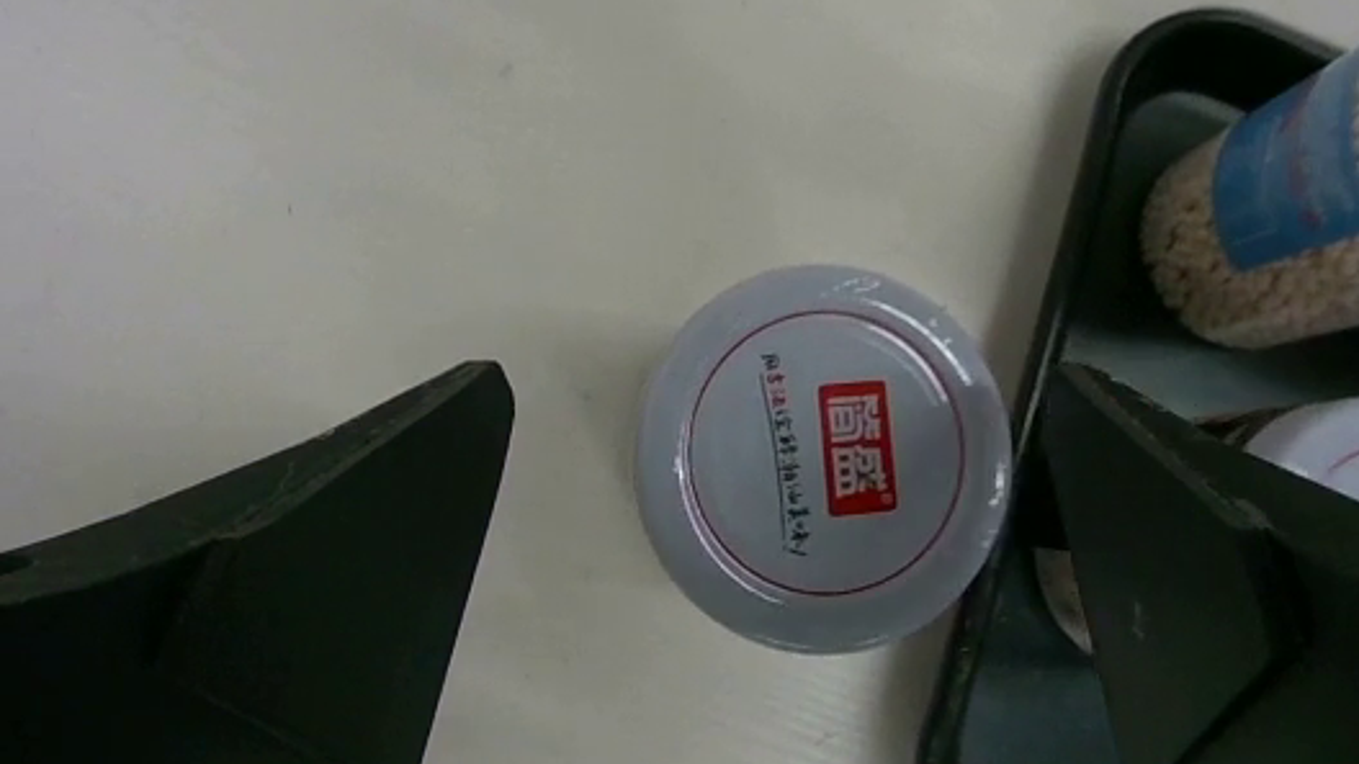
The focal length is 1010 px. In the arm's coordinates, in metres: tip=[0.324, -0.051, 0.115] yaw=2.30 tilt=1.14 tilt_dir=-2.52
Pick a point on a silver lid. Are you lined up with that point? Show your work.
Silver lid: pixel (827, 441)
Going straight down, the gripper lands at: (761, 396)
Error right in the picture ~ 0.010 m
Error up in the picture ~ -0.007 m
Picture right, in the arm's axes = (cos(yaw), sin(yaw)) = (cos(2.30), sin(2.30)) = (-0.666, 0.746)
Picture up, in the arm's axes = (-sin(yaw), cos(yaw)) = (-0.746, -0.666)
Move = error right * picture right + error up * picture up = 0.010 * (-0.666, 0.746) + (-0.007) * (-0.746, -0.666) = (-0.001, 0.012) m
New position = tip + move = (0.324, -0.051) + (-0.001, 0.012) = (0.323, -0.039) m
Length of the move = sqrt((-0.001)**2 + 0.012**2) = 0.012 m
Lined up (within 0.02 m)? 0.012 < 0.02, so yes
